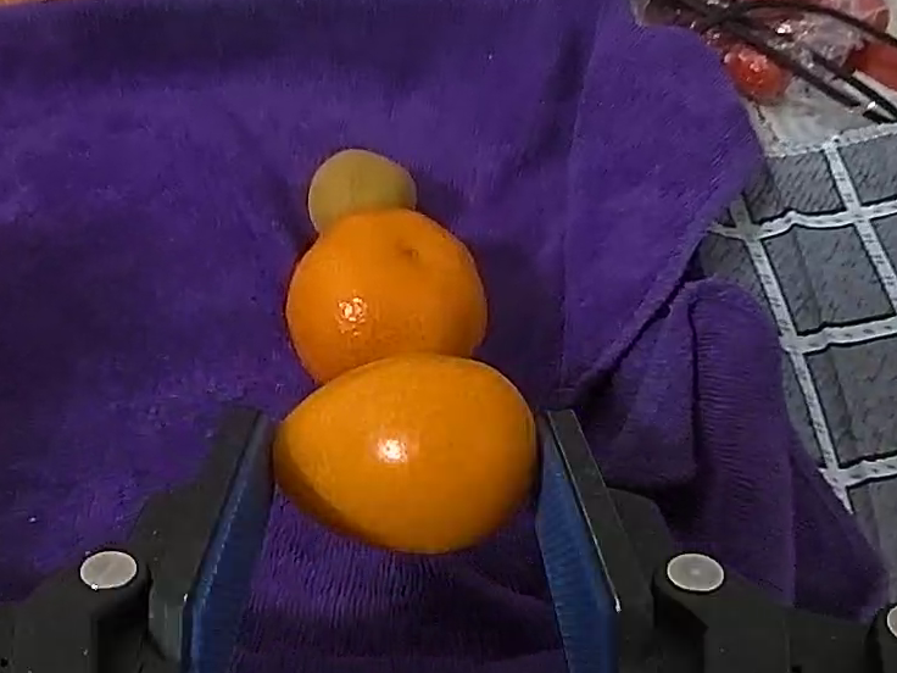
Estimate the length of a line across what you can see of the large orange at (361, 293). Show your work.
True size ≈ 4.1 cm
Opposite edges: (285, 307), (477, 272)
Size in the image = √((477 − 285)² + (307 − 272)²) = 195 px
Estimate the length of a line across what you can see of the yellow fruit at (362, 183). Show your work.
True size ≈ 2.7 cm
Opposite edges: (307, 198), (407, 171)
Size in the image = √((407 − 307)² + (198 − 171)²) = 104 px
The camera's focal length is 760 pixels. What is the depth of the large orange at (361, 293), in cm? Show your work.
Distance = focal length × true size / size in the image = 760 × 4.1 / 195 = 16.0 cm
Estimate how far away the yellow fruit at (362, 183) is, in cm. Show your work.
Distance = focal length × true size / size in the image = 760 × 2.7 / 104 = 19.7 cm
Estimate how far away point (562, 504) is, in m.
0.093
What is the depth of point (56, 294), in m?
0.195
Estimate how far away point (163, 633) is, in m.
0.069
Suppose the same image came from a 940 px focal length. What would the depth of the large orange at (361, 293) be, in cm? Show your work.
Distance = focal length × true size / size in the image = 940 × 4.1 / 195 = 19.8 cm
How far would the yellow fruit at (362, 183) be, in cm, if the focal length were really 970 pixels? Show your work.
Distance = focal length × true size / size in the image = 970 × 2.7 / 104 = 25.2 cm
